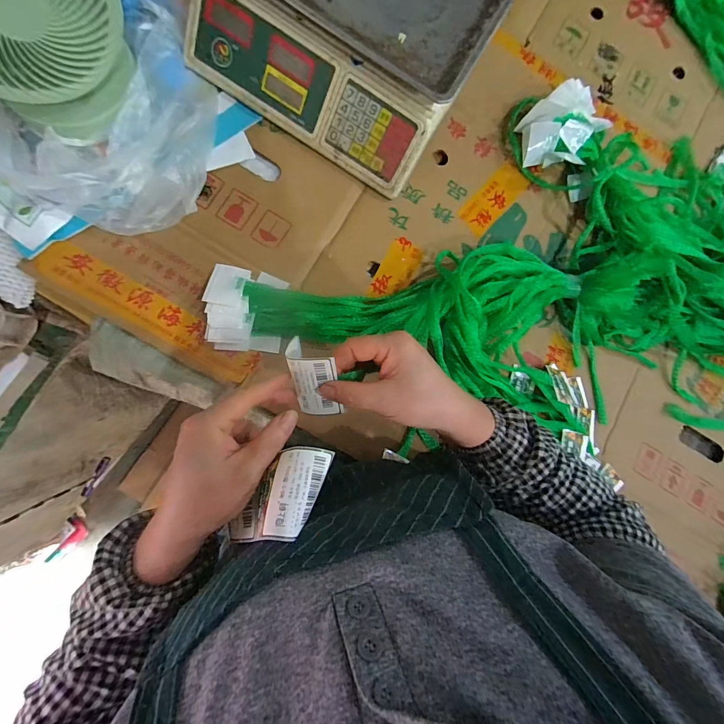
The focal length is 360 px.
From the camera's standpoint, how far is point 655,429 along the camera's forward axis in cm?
55.4

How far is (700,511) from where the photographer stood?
0.559 meters

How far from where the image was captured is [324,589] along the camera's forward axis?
8.25 inches

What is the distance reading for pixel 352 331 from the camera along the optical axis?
471 mm

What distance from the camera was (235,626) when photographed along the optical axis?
0.206 meters

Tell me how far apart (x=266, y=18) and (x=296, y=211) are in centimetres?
21.1

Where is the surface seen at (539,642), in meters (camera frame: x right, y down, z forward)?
(0.091, 0.144, 0.185)

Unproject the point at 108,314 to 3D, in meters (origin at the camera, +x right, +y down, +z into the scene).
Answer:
(-0.309, -0.058, 0.441)

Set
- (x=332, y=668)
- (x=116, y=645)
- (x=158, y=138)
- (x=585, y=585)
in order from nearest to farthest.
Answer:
(x=332, y=668)
(x=585, y=585)
(x=116, y=645)
(x=158, y=138)

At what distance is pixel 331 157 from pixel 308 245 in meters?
0.124

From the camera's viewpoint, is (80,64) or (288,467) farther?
(80,64)

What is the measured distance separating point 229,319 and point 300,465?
0.259 meters

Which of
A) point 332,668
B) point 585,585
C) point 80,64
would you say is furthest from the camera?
point 80,64

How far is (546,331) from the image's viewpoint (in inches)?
21.21

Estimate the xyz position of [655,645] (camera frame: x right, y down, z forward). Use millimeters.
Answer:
(150, 144, 184)

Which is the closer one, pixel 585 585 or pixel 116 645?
pixel 585 585

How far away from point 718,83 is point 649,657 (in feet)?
2.921

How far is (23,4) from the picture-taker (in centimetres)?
31.3

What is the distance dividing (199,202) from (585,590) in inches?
21.40

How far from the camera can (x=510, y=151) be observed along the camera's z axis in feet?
1.768

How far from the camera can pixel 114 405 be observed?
2.703 ft

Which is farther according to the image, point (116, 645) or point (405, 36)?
point (405, 36)

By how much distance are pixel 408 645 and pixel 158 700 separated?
0.135m
